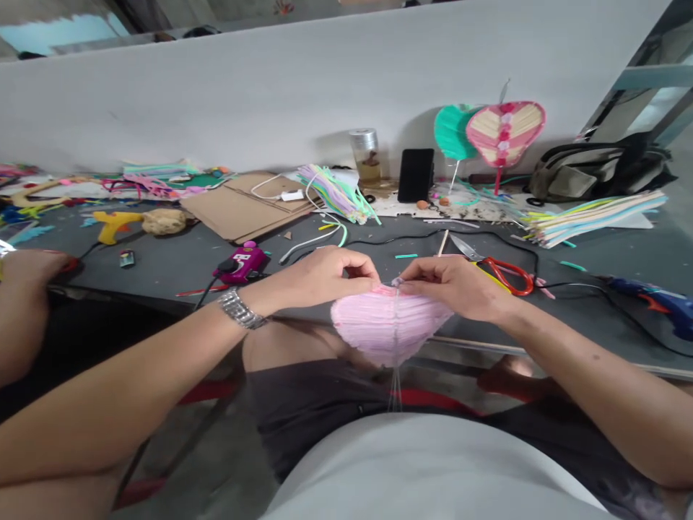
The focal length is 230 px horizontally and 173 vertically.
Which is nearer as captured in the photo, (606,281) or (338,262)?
(338,262)

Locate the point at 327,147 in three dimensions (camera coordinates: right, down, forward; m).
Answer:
(-0.053, -0.452, 0.722)

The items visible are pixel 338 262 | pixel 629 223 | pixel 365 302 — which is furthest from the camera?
pixel 629 223

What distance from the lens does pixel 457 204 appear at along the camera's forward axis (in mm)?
555

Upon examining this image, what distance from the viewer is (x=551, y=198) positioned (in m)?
0.492

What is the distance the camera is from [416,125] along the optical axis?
531 mm

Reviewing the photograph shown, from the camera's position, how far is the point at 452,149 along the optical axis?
52.4 centimetres

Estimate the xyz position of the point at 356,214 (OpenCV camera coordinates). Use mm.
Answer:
(25, -139, 549)

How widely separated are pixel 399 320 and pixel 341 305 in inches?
3.05

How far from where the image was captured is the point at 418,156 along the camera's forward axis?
0.548 meters

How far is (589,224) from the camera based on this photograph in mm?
404

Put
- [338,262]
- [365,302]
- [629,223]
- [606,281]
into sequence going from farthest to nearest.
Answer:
[629,223] > [606,281] > [365,302] > [338,262]

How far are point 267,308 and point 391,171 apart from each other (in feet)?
2.091

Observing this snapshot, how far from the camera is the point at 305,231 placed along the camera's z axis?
0.587 meters

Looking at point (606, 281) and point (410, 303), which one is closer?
point (410, 303)

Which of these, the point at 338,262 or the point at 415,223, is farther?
the point at 415,223

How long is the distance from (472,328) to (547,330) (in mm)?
145

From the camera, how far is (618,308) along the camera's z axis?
309mm

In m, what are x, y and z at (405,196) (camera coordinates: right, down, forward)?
(0.152, -0.214, 0.584)

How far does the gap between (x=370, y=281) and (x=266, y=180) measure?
67.9 centimetres

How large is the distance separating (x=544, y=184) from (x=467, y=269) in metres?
0.481

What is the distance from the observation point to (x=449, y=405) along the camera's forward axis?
452 mm

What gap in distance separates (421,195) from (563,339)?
1.612 feet
